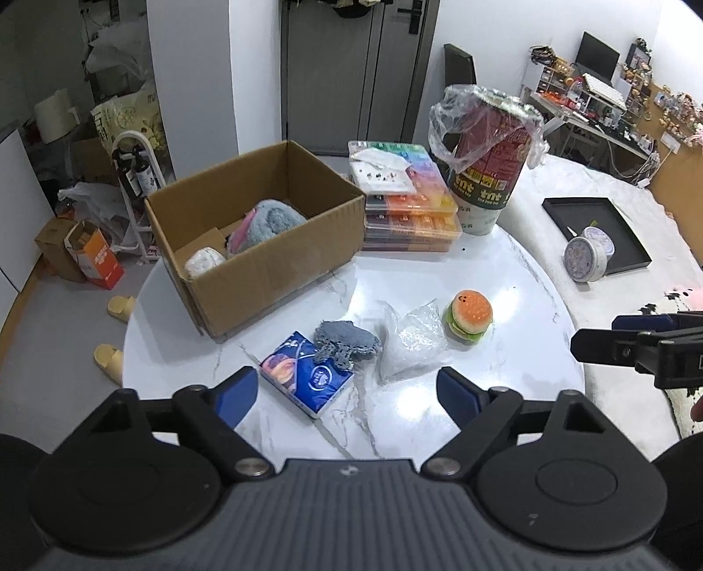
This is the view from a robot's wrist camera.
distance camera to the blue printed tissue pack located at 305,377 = 28.3cm
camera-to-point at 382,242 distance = 41.2cm
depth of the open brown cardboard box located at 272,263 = 29.7cm
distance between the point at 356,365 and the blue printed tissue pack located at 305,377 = 6.0cm
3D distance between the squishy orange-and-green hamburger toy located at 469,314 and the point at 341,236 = 16.0cm
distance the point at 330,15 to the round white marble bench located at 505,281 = 165.1cm
